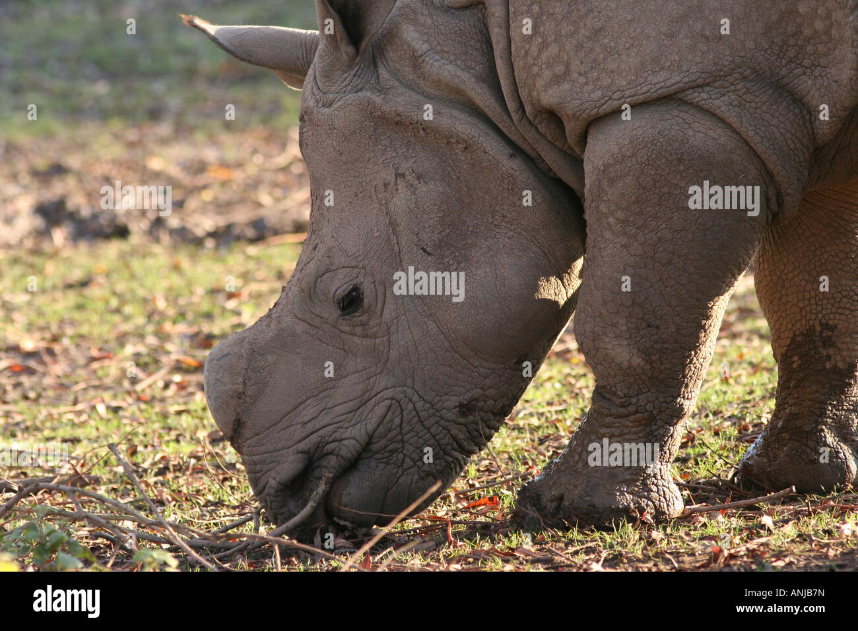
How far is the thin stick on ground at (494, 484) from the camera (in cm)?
493.8
